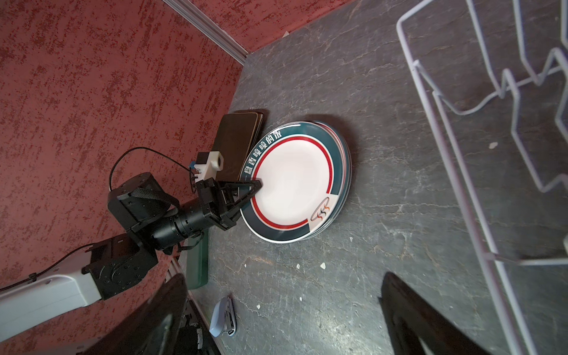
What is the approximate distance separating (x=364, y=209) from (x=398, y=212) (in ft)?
0.140

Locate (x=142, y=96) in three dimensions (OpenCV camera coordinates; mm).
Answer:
(-403, -207, 583)

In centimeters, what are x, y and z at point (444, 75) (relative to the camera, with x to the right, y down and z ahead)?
(21.0, -11.7, 25.6)

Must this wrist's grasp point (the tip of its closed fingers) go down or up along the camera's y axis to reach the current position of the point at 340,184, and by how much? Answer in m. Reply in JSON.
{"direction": "up", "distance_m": 0.035}

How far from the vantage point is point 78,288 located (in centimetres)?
27.2

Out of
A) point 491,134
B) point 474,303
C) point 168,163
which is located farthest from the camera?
point 168,163

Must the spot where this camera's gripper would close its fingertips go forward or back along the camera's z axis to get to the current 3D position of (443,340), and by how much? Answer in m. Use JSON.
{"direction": "back", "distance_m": 0.037}

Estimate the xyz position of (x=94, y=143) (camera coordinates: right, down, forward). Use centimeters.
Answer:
(-49.2, -7.3, 52.7)

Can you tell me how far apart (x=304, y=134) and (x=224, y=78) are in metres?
0.518

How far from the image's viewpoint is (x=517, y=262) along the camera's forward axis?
175 mm

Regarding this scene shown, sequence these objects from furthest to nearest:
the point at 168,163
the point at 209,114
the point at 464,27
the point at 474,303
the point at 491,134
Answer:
the point at 209,114 → the point at 168,163 → the point at 464,27 → the point at 491,134 → the point at 474,303

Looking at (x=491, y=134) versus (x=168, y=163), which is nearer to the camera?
(x=491, y=134)

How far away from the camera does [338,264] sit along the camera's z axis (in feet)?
0.936

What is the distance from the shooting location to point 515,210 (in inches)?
7.26

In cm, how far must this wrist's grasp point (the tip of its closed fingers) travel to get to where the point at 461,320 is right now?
21.3

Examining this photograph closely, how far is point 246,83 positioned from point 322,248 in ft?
1.806

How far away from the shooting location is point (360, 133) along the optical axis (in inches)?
12.47

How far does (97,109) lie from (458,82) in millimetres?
753

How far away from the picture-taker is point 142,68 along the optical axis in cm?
57.4

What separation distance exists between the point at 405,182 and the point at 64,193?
749mm

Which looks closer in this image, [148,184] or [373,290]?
[373,290]

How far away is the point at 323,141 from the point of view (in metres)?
0.330

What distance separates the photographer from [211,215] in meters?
0.318

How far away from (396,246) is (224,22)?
0.733 metres

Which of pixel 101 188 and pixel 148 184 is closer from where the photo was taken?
pixel 148 184

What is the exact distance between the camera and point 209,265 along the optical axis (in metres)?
0.521

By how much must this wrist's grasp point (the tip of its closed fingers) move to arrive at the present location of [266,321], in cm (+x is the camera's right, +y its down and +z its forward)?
(-2.3, 19.1, 25.3)
